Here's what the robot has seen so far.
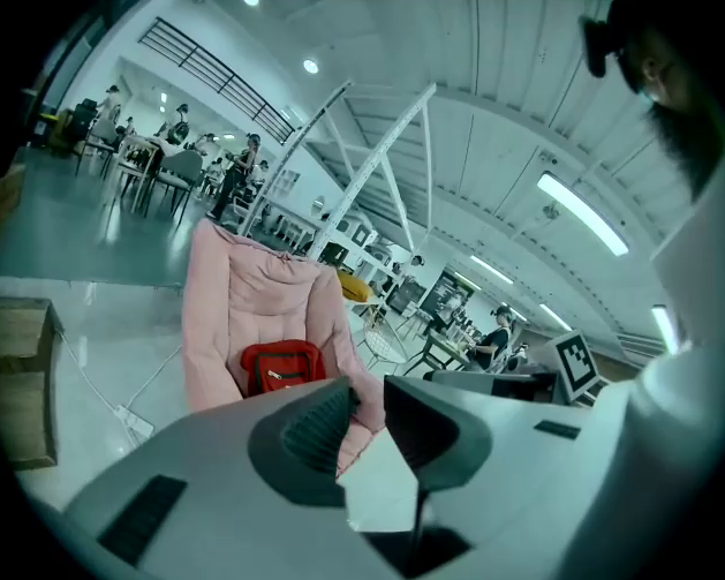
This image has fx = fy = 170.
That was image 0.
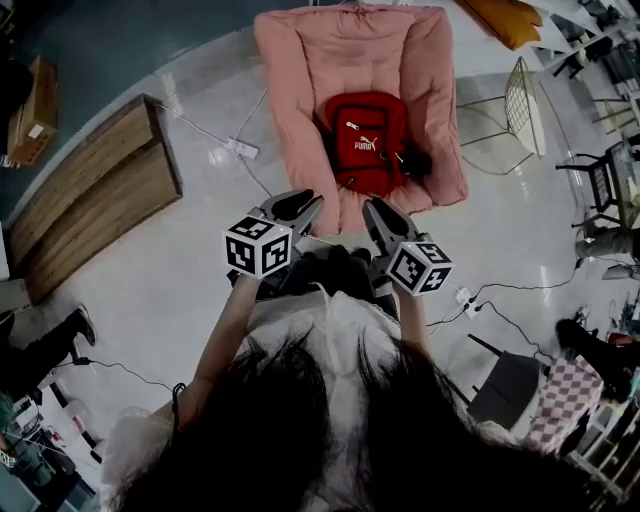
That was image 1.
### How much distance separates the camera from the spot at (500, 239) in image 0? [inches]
111.0 inches.

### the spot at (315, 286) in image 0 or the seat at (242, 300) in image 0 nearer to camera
The seat at (242, 300) in image 0.

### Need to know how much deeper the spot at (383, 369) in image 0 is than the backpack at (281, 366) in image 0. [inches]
57.6 inches.

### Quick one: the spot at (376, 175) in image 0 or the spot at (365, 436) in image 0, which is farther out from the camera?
The spot at (376, 175) in image 0.

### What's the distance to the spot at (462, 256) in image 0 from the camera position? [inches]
161.6 inches.

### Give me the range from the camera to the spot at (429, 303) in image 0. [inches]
171.2 inches.

